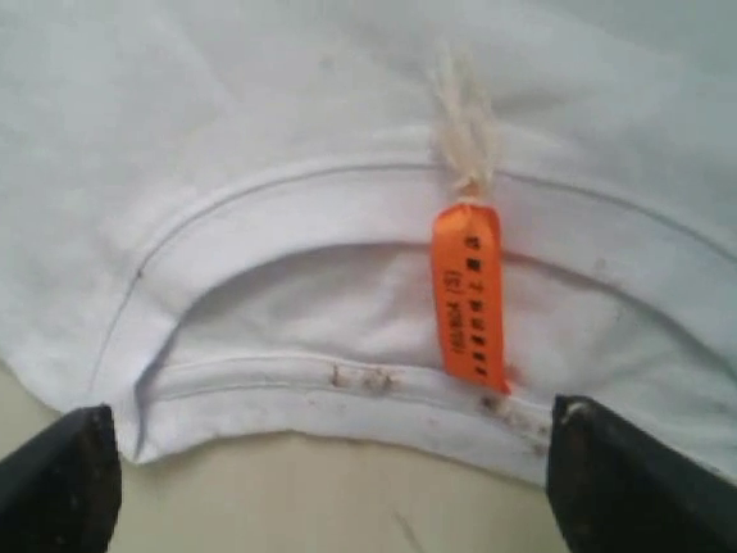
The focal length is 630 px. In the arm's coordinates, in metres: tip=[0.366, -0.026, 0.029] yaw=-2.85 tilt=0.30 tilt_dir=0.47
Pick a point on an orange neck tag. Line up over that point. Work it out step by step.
Orange neck tag: at (471, 298)
Spot straight below the gripper: (380, 342)
Error right in the picture ≈ 0.021 m
Error up in the picture ≈ 0.022 m
Picture right, in the arm's axes = (cos(yaw), sin(yaw)) = (cos(-2.85), sin(-2.85)) = (-0.958, -0.287)
Picture up, in the arm's axes = (-sin(yaw), cos(yaw)) = (0.287, -0.958)
Move = error right × picture right + error up × picture up = 0.021 × (-0.958, -0.287) + 0.022 × (0.287, -0.958) = (-0.014, -0.027) m
Goal = tip + move = (0.366, -0.026) + (-0.014, -0.027) = (0.352, -0.053) m
Length of the move = √((-0.014)² + (-0.027)²) = 0.030 m
Already lined up (within 0.02 m)? 0.030 ≥ 0.02, so no
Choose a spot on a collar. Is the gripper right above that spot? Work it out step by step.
Collar: at (303, 384)
Spot straight below the gripper: (380, 342)
Error right in the picture ≈ -0.021 m
Error up in the picture ≈ -0.017 m
Picture right, in the arm's axes = (cos(yaw), sin(yaw)) = (cos(-2.85), sin(-2.85)) = (-0.958, -0.287)
Picture up, in the arm's axes = (-sin(yaw), cos(yaw)) = (0.287, -0.958)
Move = error right × picture right + error up × picture up = -0.021 × (-0.958, -0.287) + (-0.017) × (0.287, -0.958) = (0.015, 0.022) m
Goal = tip + move = (0.366, -0.026) + (0.015, 0.022) = (0.381, -0.004) m
Length of the move = √(0.015² + 0.022²) = 0.027 m
Lined up (within 0.02 m)? 0.027 ≥ 0.02, so no
